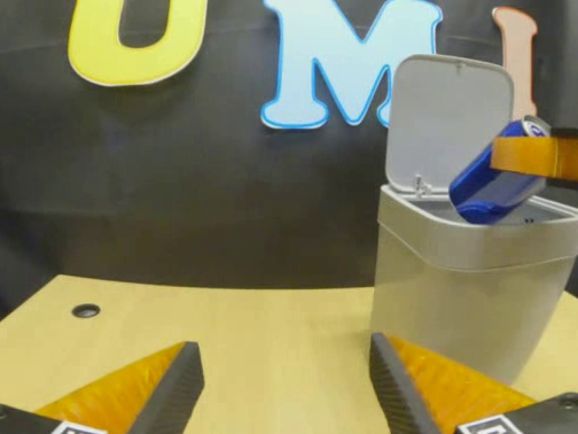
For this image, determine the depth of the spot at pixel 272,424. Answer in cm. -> I'd say 38.8 centimetres.
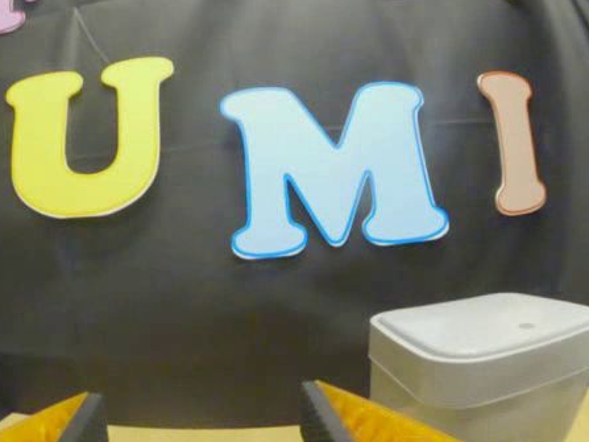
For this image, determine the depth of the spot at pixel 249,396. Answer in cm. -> I'd say 72.8 centimetres.
